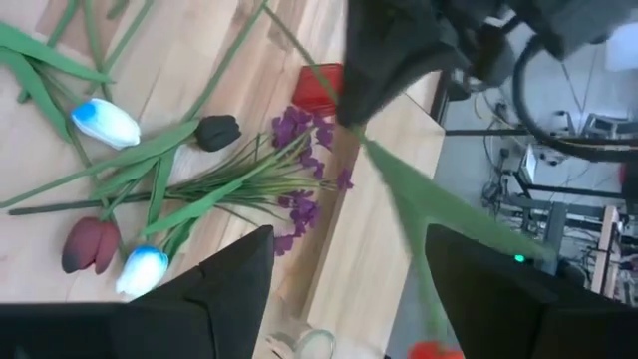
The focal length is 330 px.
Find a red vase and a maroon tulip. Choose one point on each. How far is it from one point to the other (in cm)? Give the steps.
Red vase: pixel (319, 89), depth: about 37.9 cm
Maroon tulip: pixel (90, 244), depth: about 26.1 cm
Gap in the image plane: about 24.5 cm
Depth gap = 37.9 - 26.1 = 11.8 cm
Straight-line distance = sqrt(gap in the image plane^2 + depth gap^2) = sqrt(24.5^2 + 11.8^2) = 27.2 cm
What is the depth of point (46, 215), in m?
0.264
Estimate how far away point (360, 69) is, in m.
0.180
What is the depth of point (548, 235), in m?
2.560
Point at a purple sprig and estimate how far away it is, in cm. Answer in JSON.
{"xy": [303, 211], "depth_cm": 41.1}
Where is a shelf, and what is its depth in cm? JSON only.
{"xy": [369, 239], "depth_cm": 46.7}
